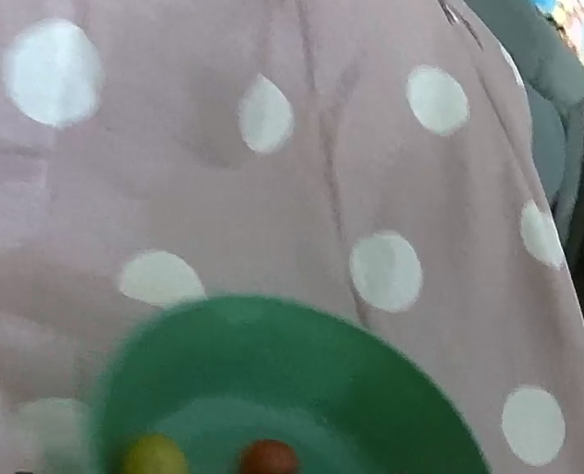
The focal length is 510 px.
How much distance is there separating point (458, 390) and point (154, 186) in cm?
30.2

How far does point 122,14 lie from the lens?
0.307m

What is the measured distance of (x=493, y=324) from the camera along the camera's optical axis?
0.437 m

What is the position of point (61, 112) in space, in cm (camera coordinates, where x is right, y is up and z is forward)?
(-14.6, 8.9, 30.7)

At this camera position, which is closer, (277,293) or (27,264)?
(27,264)

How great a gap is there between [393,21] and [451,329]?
0.984 ft

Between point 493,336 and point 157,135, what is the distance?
0.332 m

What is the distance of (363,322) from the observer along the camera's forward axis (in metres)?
0.424

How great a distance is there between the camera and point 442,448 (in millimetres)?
259

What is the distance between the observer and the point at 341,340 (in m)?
0.289

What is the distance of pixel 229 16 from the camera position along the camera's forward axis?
0.371 metres

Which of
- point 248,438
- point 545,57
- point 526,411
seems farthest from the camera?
point 545,57

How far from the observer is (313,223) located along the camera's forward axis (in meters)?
0.449

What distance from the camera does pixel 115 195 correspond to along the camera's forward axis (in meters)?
0.365

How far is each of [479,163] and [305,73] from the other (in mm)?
189

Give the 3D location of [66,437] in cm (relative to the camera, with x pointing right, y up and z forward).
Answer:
(-10.9, -9.6, 21.4)

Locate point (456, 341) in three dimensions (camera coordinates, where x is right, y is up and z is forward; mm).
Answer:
(148, -83, 426)

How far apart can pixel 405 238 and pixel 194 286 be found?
19.4 cm

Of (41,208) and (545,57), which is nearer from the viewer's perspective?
(41,208)

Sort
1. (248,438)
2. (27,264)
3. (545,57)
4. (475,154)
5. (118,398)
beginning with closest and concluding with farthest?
(118,398) → (248,438) → (27,264) → (475,154) → (545,57)

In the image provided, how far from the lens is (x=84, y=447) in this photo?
152mm

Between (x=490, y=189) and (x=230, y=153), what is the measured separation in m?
0.256

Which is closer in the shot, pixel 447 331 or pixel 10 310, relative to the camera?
pixel 10 310
